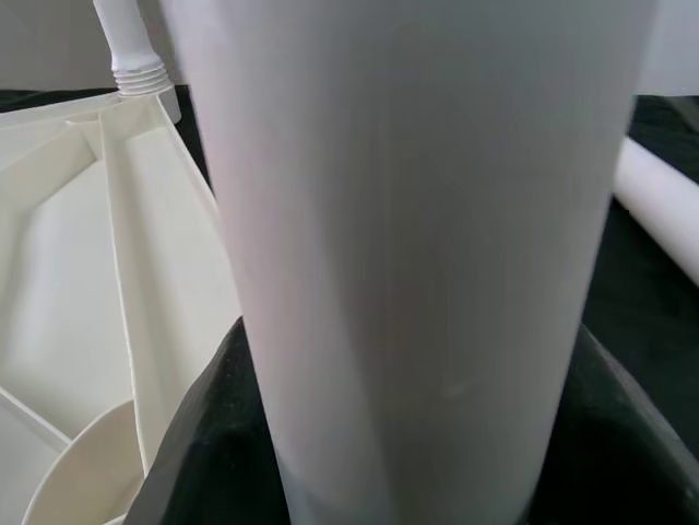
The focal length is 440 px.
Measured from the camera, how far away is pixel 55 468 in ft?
0.49

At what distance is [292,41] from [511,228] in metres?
0.03

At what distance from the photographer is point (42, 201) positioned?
37.0 cm

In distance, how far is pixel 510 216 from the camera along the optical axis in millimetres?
47

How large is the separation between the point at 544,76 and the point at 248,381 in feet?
0.17

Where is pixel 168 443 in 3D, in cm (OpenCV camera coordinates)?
(-2.5, 2.5, 5.9)

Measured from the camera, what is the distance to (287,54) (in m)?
0.04

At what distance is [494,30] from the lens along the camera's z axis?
1.50 inches

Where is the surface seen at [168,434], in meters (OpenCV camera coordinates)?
(-0.025, 0.025, 0.061)

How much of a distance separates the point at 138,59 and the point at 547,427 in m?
0.48

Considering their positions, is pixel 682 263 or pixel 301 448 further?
pixel 682 263

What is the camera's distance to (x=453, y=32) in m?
0.04

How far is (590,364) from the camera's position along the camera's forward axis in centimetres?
6.3

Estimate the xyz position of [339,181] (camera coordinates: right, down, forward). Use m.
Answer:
(-0.001, -0.008, 0.045)

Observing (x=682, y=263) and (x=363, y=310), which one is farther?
(x=682, y=263)

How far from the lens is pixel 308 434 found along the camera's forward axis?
5.6 cm

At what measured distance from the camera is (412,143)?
0.04 m

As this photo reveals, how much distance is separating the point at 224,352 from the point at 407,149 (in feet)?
0.15

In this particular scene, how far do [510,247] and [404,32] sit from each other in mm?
25

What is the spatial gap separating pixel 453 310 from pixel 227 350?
0.122 ft
